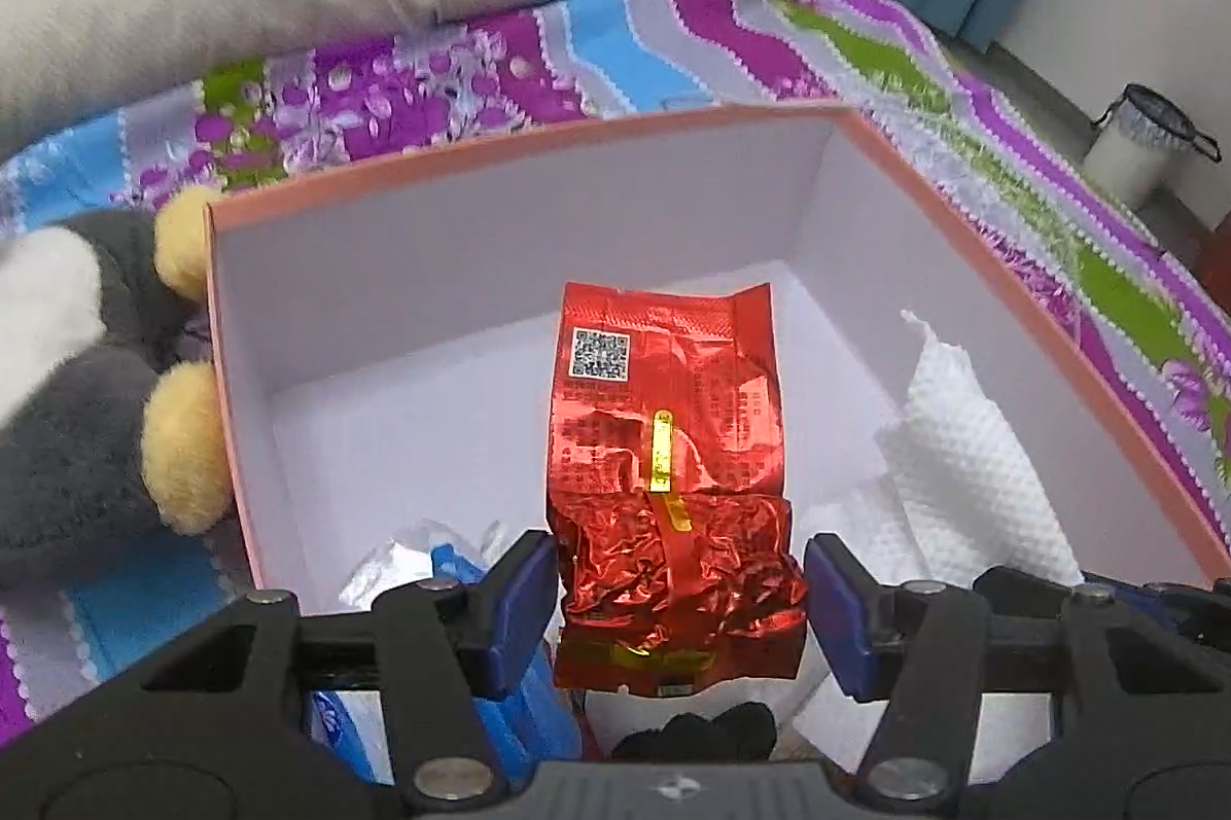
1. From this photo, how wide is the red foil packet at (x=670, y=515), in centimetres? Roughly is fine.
5 centimetres
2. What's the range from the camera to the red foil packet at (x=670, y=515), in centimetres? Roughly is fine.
16 centimetres
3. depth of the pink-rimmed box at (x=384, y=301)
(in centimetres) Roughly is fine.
32 centimetres
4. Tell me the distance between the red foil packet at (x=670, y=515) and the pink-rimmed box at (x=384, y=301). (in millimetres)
218 millimetres
